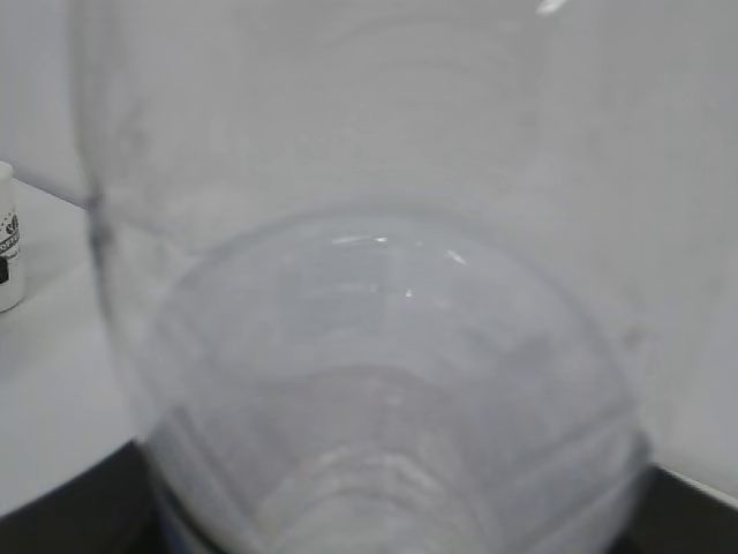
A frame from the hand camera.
foreground pick, pixel <708, 391> vs pixel <30, 390> ... pixel <708, 391>
farther from viewpoint pixel <714, 84> vs pixel <705, 431> ... pixel <705, 431>
farthest of pixel <9, 278> and pixel <54, 203> ... pixel <54, 203>
pixel <705, 431> to pixel <54, 203> straight line ... 68 cm
pixel <27, 320> distance to camera ... 49 cm
Euclidean distance pixel <714, 84> to pixel <708, 391> ... 19 cm
